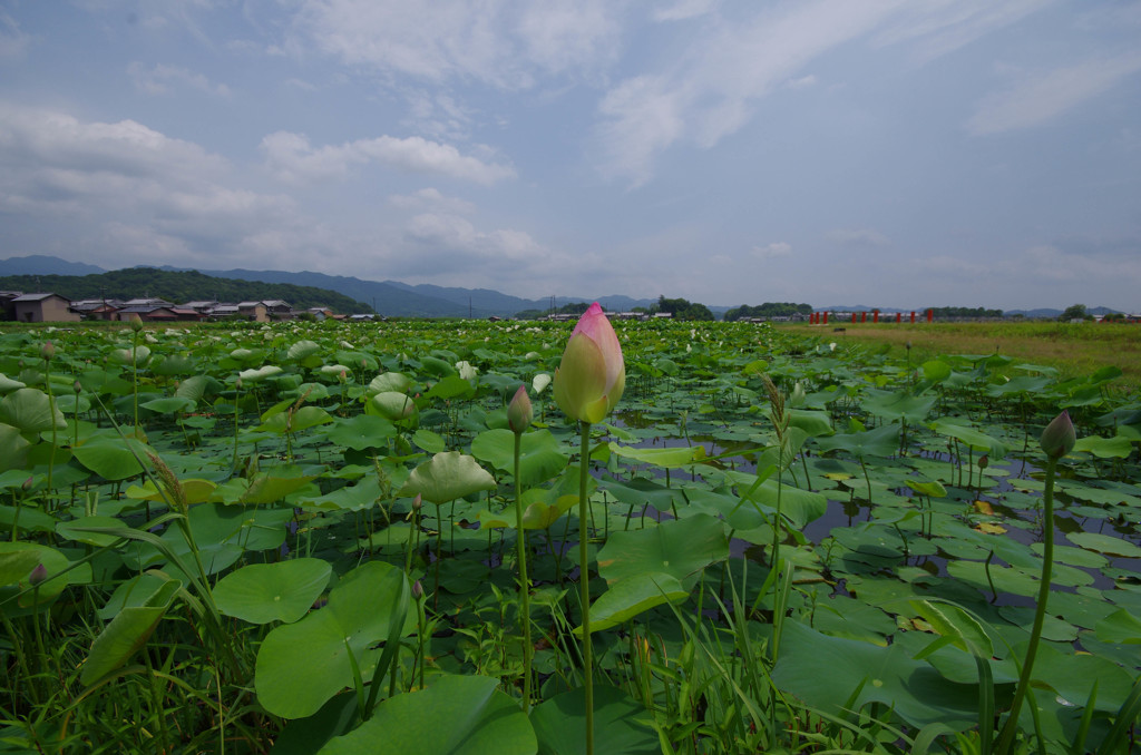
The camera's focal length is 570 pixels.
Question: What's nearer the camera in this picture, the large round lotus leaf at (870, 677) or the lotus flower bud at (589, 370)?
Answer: The lotus flower bud

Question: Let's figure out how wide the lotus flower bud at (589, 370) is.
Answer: 7.5 centimetres

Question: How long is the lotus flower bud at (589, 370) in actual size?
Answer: 13.5 centimetres

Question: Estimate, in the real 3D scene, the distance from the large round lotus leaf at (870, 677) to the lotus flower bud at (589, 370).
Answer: 61.6 centimetres

